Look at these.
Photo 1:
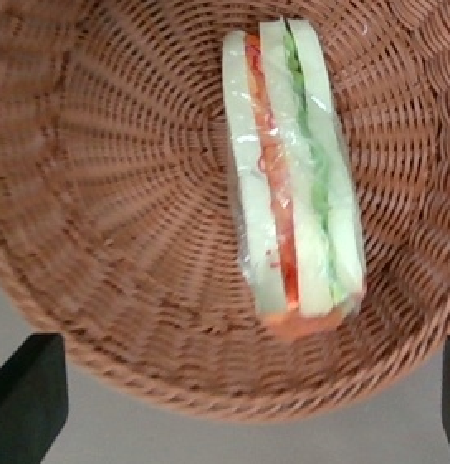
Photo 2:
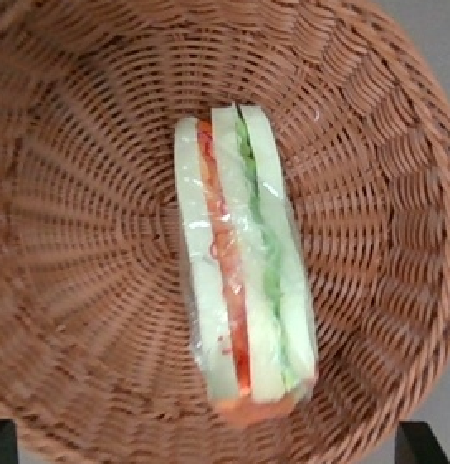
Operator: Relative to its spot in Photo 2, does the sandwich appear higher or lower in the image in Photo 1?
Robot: higher
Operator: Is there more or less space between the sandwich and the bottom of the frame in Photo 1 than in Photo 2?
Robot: more
